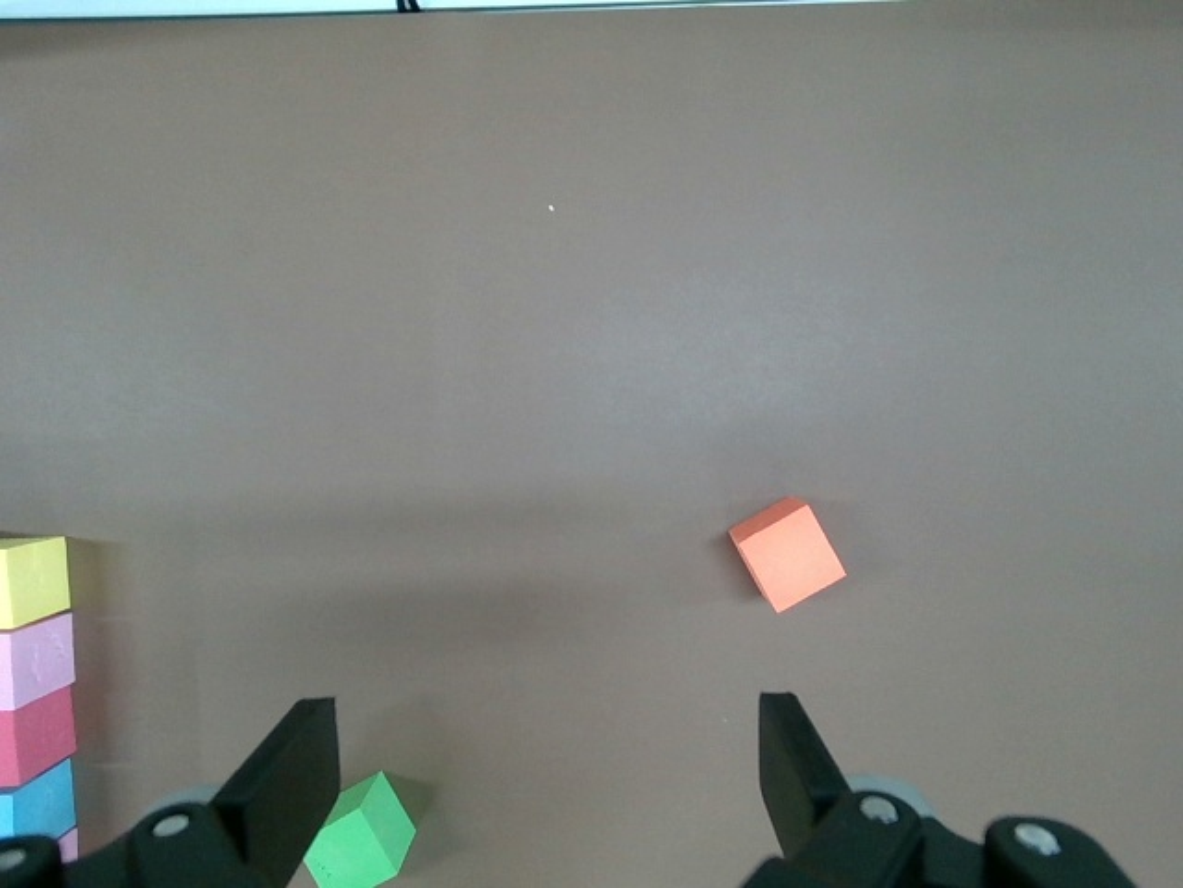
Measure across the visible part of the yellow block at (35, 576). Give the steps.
Real size ~ 6.5 cm
Opposite edges: (35, 539), (35, 620)
Size in pixels = 620 - 539 = 81 px
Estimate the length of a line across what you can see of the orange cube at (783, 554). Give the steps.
Real size ~ 6.3 cm
Opposite edges: (750, 573), (823, 533)
Size in pixels = sqrt((823 - 750)**2 + (573 - 533)**2) = 83 px
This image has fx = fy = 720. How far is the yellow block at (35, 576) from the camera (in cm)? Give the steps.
Depth = focal length * real size / size in pixels = 720 * 6.5 / 81 = 57.8 cm
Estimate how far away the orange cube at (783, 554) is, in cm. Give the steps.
Depth = focal length * real size / size in pixels = 720 * 6.3 / 83 = 54.7 cm
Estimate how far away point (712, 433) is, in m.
0.592
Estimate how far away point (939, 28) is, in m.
0.570
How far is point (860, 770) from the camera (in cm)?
60.4
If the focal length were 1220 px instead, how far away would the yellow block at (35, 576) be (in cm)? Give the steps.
Depth = focal length * real size / size in pixels = 1220 * 6.5 / 81 = 97.9 cm
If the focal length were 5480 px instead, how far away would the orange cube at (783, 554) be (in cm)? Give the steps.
Depth = focal length * real size / size in pixels = 5480 * 6.3 / 83 = 416.0 cm
